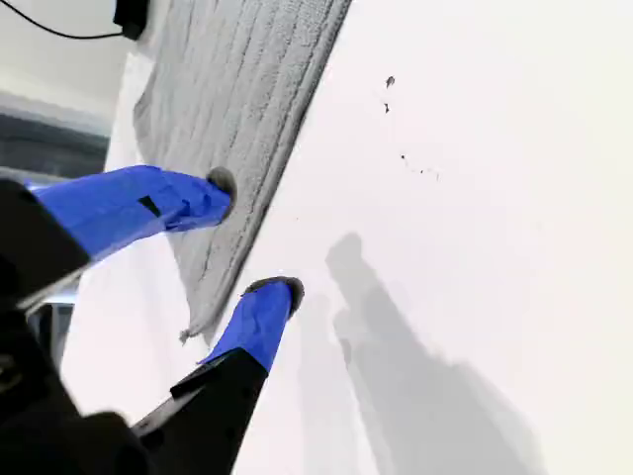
### i need the depth for point (197, 92)
A: 13.0 inches
B: 27.4 inches
A

### By how much does the camera's distance to point (338, 78) exceed its distance to point (479, 75)?
A: 1.2 inches
B: 2.2 inches
B

### Find the depth of point (603, 86).
A: 3.6 inches
B: 1.0 inches
C: 6.7 inches
D: 1.9 inches
A

